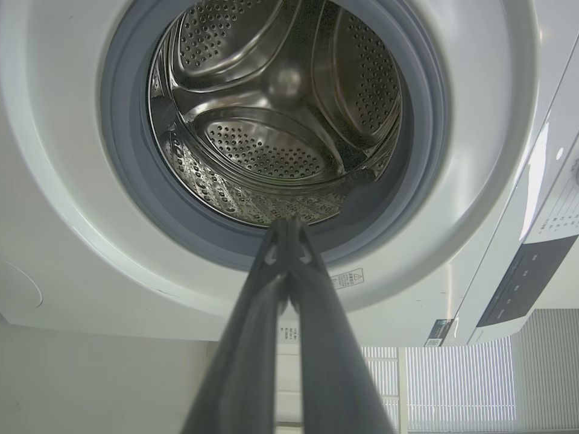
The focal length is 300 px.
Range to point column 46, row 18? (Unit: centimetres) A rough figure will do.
Approximately 25 cm.
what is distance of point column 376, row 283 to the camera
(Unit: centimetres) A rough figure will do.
Approximately 40 cm.
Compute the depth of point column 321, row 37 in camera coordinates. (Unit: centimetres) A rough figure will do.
Approximately 57 cm.
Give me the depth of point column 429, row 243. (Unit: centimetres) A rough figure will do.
Approximately 36 cm.
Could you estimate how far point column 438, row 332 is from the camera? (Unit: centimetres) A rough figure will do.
Approximately 43 cm.
